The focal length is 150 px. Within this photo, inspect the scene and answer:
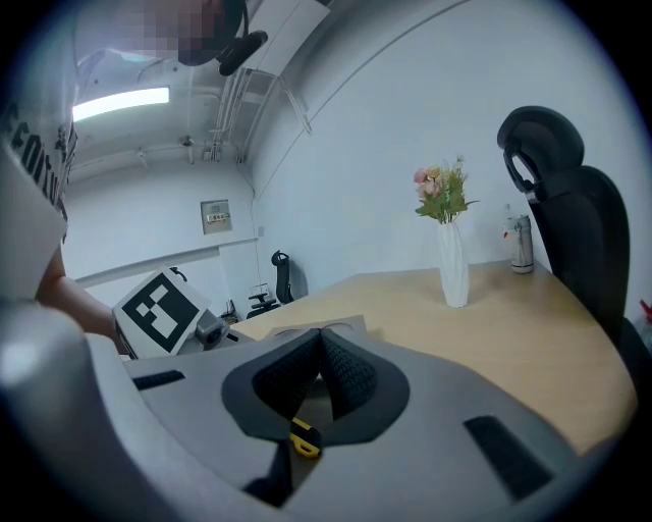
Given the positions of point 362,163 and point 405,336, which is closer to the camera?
point 405,336

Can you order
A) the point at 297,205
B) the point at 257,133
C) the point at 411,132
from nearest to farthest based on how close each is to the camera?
the point at 411,132
the point at 297,205
the point at 257,133

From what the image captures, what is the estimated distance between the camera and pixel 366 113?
76.7cm

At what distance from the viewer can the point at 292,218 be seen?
5.533ft

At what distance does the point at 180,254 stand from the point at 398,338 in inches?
112.08

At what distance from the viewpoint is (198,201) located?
2.021 meters

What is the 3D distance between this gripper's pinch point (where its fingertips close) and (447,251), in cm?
36.1

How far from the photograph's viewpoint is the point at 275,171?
179.4 centimetres

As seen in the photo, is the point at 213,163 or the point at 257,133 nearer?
the point at 257,133

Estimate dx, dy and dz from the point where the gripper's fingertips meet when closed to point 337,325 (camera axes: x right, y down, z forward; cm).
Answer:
(3.7, 10.5, 21.3)

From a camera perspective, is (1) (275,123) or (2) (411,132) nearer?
(2) (411,132)

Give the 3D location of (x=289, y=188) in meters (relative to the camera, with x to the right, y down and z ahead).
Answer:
(-0.380, -0.735, 1.619)

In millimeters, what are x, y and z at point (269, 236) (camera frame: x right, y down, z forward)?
(-862, -285, 2350)

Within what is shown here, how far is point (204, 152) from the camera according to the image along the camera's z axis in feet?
6.251

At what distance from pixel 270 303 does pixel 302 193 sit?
1.177m

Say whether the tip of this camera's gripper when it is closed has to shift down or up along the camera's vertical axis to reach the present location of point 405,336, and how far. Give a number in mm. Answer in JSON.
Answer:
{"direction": "down", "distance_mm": 123}

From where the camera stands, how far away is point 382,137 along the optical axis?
748 millimetres

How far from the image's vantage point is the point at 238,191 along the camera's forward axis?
7.954 ft

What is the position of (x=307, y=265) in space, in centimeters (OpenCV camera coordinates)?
(-18.2, 12.5, 165.0)

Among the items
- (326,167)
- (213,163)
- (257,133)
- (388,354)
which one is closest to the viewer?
(388,354)

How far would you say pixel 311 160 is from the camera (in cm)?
126.0

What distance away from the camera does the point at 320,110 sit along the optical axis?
40.64 inches

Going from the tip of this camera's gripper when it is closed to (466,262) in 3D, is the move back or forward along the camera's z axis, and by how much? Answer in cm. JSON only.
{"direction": "forward", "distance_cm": 17.9}

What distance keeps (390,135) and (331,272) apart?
43.88 inches

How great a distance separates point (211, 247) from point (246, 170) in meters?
1.545

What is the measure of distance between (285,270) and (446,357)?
1.557m

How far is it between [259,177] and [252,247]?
3.798ft
